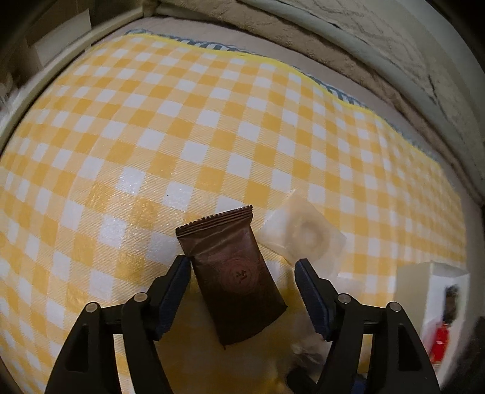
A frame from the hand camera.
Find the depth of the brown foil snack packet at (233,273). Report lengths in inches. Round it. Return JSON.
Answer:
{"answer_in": 5}
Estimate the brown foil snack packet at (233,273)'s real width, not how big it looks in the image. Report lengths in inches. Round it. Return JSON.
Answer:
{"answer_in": 2}
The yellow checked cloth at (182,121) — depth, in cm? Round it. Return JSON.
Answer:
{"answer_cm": 15}
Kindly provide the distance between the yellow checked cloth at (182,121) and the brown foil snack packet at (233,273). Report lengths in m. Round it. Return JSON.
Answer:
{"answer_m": 0.13}
